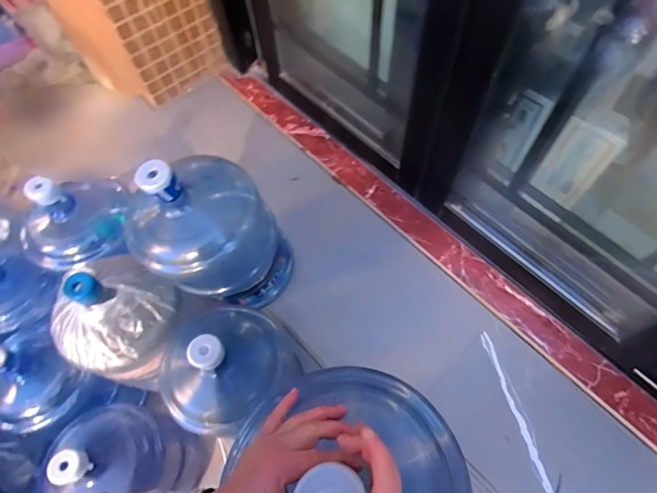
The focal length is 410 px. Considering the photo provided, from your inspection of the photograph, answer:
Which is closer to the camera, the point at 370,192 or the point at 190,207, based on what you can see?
the point at 190,207

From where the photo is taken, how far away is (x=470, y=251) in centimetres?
113.3

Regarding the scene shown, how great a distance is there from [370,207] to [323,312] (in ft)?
1.119

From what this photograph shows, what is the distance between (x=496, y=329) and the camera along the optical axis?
102.5 cm

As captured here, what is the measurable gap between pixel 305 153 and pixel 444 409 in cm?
84.8

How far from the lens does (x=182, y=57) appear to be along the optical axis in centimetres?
139.7

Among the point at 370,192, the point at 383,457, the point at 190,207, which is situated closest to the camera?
the point at 383,457

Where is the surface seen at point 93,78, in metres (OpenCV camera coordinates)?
(-1.078, -0.773, 1.993)

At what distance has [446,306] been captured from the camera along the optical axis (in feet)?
3.501

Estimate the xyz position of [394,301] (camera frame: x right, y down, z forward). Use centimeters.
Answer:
(18.1, 15.0, 111.1)

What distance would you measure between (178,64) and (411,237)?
966 mm

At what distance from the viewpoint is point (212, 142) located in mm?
1331

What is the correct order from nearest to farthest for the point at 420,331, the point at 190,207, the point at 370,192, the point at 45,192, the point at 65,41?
1. the point at 190,207
2. the point at 45,192
3. the point at 420,331
4. the point at 370,192
5. the point at 65,41

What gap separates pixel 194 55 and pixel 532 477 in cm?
155.7

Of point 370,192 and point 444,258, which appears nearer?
point 444,258

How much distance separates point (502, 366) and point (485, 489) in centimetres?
27.7

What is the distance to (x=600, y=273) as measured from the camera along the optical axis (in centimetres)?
95.9

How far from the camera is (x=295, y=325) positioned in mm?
1123

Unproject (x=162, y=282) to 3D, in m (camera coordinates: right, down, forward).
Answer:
(-0.357, 0.079, 0.925)

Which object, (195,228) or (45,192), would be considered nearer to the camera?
(195,228)

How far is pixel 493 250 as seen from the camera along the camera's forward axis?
1.113 meters

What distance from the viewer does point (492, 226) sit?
43.72 inches

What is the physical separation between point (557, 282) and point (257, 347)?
30.23 inches
